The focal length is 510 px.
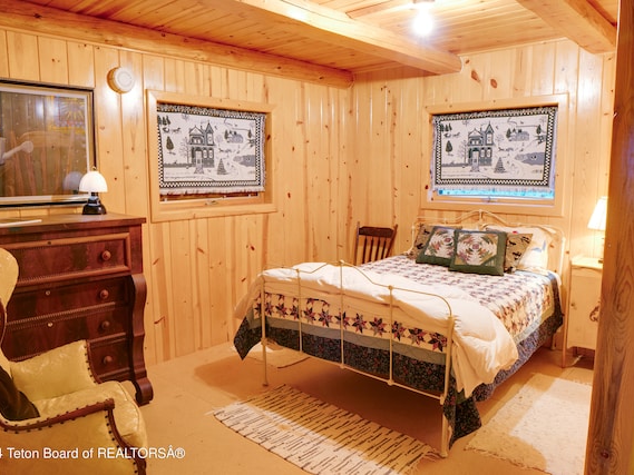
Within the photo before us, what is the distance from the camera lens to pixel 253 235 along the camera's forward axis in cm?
437

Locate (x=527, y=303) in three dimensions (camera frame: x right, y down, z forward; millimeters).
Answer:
(1327, 414, 3228)

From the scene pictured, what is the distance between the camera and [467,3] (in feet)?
9.94

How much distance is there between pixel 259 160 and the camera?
4424mm

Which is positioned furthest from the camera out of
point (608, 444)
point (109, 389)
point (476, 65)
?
point (476, 65)

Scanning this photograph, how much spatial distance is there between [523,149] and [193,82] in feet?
8.55

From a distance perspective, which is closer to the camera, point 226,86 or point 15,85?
point 15,85

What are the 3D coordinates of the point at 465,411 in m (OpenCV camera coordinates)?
(0.71, 0.83, 2.44)

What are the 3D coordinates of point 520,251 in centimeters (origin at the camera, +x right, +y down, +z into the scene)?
(149, 11, 374)

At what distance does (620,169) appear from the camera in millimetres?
1468

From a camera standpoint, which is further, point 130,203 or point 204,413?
point 130,203

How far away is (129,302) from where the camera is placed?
117 inches

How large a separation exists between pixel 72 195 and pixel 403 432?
244 cm

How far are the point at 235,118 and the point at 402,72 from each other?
162cm

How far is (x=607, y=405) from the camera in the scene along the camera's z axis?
1.55m

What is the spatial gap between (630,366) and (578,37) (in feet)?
7.95

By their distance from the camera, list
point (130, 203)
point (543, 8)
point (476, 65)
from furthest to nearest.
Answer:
point (476, 65)
point (130, 203)
point (543, 8)

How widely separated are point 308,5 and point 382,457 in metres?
2.47

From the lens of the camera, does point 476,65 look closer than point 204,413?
No

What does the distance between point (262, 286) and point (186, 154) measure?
1.34m

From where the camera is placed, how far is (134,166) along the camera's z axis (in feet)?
11.7

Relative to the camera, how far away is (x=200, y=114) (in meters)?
3.95

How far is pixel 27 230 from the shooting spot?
8.28ft
